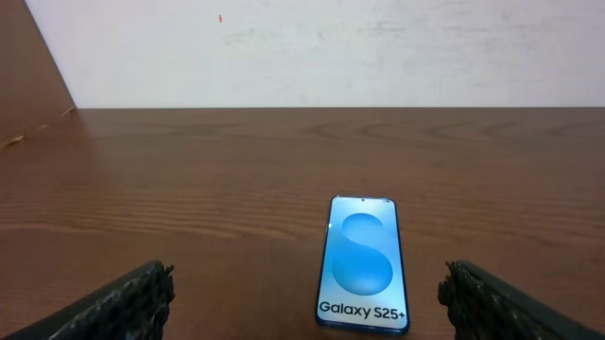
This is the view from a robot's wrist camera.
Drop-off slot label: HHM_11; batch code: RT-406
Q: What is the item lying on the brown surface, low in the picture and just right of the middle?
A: It is a flat rectangular item that looks like a phone or a phone box, with a light blue front marked Galaxy S25+.
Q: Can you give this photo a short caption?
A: A blue-fronted Galaxy S25+ item lies on a brown wood-grain surface in front of a robot gripper.
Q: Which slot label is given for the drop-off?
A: The drop-off slot label is HHM_11.
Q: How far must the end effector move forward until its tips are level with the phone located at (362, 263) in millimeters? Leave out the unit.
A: 148
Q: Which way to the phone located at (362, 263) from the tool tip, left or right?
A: right
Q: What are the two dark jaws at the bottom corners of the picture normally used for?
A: Gripping and picking things up
